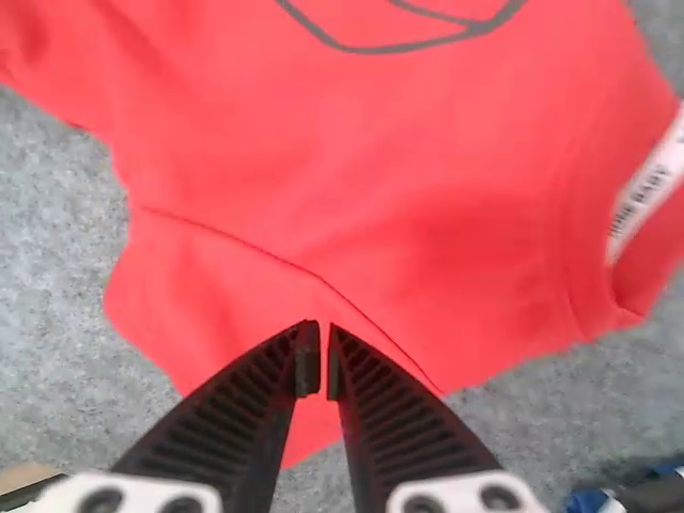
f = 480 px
Please tell me the depth of point (369, 488) as seen from the camera. Spell it out.
Answer: Eight centimetres.
Tell me the depth offset from point (357, 168) to point (285, 467). Spell it out.
Answer: Five centimetres.
I'd like the distance from the camera to point (617, 210). Spell it out.
Answer: Seventeen centimetres.
What distance separates point (402, 137) from the camera? Spell it out.
Answer: Seventeen centimetres.
